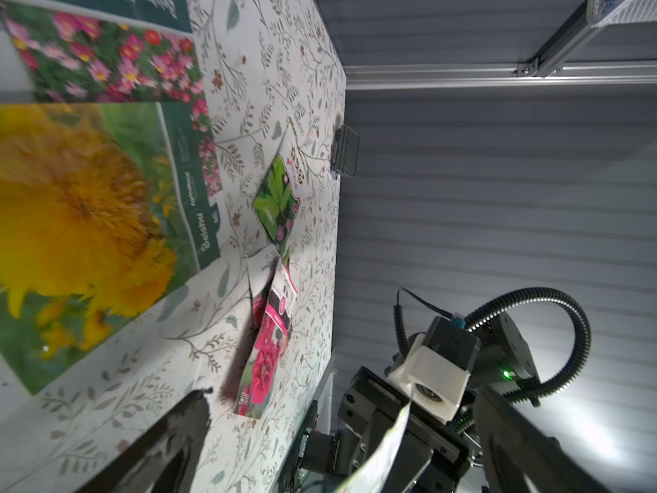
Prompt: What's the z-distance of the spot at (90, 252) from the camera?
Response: 5.9 inches.

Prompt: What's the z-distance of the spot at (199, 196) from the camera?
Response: 8.8 inches.

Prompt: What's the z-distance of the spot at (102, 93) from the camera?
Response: 5.8 inches.

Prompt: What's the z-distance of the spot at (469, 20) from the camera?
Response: 19.7 inches.

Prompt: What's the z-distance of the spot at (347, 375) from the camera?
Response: 33.7 inches.

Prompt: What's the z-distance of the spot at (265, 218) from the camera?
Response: 13.1 inches.

